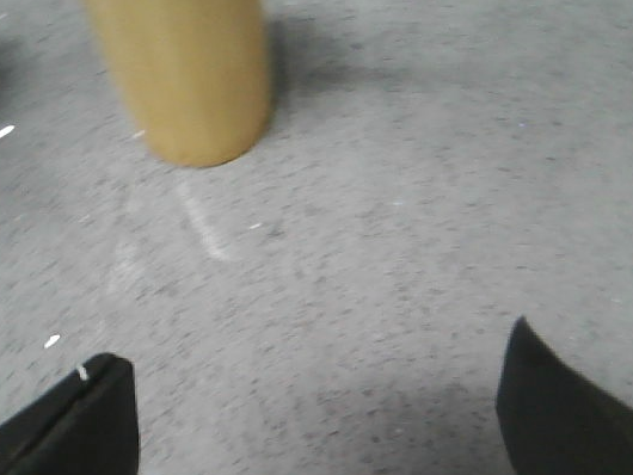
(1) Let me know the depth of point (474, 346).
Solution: 28.2 cm.
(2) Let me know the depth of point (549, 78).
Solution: 35.1 cm.
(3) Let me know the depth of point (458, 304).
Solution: 29.1 cm.
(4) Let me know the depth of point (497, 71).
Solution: 35.4 cm.
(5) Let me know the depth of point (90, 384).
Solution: 9.7 cm.
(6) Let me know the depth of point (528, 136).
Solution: 33.3 cm.
